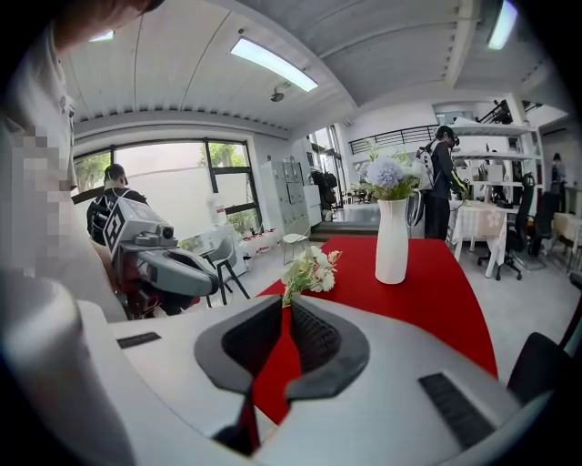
distance from camera to pixel <197, 197>: 7ft
pixel <245, 253> z distance from camera: 8ft
3D dist pixel <214, 251> to pixel <376, 268>: 5ft
depth of pixel <242, 162>: 9ft
pixel <214, 251> vs pixel <376, 268> farther: pixel <214, 251>
pixel <195, 198> distance to camera: 7ft
pixel <286, 189> depth estimate: 9ft
